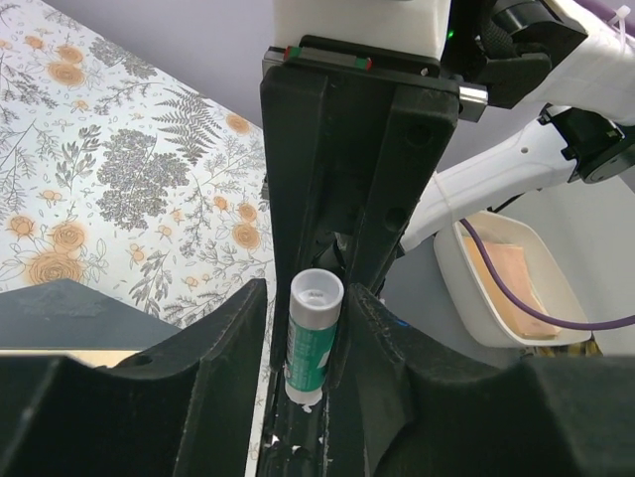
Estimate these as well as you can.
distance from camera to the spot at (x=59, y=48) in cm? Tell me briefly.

49.9 cm or so.

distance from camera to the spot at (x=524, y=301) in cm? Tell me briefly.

84.5 cm or so.

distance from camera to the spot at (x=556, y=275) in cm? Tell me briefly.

87.4 cm or so.

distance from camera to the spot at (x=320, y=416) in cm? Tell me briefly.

43.3 cm or so.

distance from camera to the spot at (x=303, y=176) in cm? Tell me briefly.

14.3 cm or so.

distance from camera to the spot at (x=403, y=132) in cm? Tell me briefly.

12.5 cm or so.

